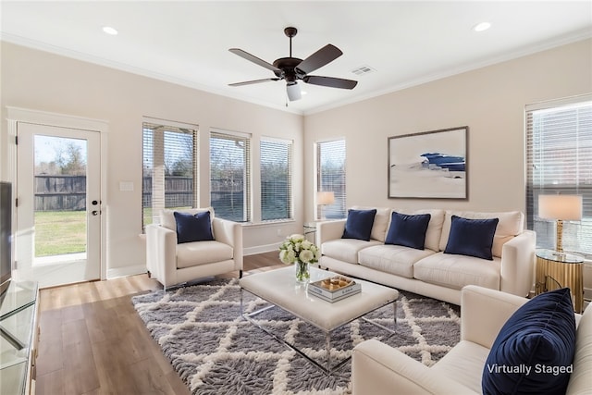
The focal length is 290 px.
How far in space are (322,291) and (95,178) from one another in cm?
322

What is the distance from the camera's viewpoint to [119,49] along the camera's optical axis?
10.8 feet

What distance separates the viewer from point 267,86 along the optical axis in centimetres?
445

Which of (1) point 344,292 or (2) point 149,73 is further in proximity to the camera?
(2) point 149,73

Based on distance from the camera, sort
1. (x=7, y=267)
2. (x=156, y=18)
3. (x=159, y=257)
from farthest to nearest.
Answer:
(x=159, y=257) > (x=156, y=18) > (x=7, y=267)

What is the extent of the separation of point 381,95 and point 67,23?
3983mm

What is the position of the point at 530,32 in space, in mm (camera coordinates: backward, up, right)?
(-2865, 1642, 2339)

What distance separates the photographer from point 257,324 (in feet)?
7.98

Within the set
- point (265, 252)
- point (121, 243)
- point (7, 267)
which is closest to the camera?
point (7, 267)

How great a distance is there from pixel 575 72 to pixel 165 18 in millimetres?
4088

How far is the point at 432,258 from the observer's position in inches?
116

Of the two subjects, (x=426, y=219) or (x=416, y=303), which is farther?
(x=426, y=219)

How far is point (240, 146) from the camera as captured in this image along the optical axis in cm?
506

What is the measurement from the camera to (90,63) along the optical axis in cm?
352

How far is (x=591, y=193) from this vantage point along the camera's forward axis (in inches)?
115

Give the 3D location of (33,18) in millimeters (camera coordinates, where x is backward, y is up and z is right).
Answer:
(-2717, 1697, -2480)

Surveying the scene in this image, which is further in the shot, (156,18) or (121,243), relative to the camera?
(121,243)

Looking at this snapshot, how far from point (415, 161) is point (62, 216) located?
460 centimetres

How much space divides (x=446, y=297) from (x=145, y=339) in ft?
8.72

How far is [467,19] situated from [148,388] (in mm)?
3843

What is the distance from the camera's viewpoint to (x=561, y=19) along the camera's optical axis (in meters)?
2.66

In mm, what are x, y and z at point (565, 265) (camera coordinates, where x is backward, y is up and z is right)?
(-2514, -599, 2359)

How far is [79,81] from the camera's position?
3463 mm
